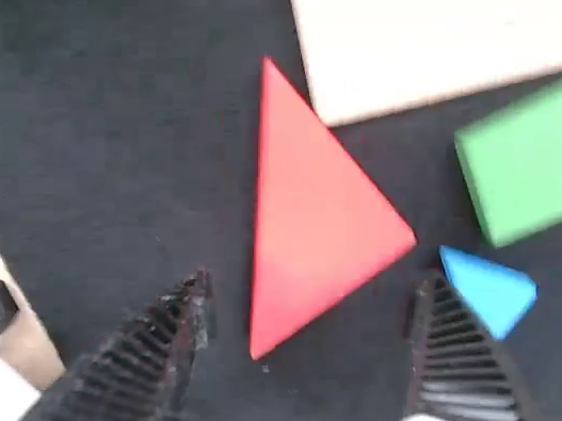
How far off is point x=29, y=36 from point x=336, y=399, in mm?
About 159 millimetres
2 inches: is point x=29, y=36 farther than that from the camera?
Yes
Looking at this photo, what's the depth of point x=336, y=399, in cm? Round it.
About 19 centimetres
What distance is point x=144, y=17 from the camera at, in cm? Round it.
About 13 centimetres
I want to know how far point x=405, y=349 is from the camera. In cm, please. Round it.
About 18 centimetres
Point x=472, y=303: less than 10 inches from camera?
Yes
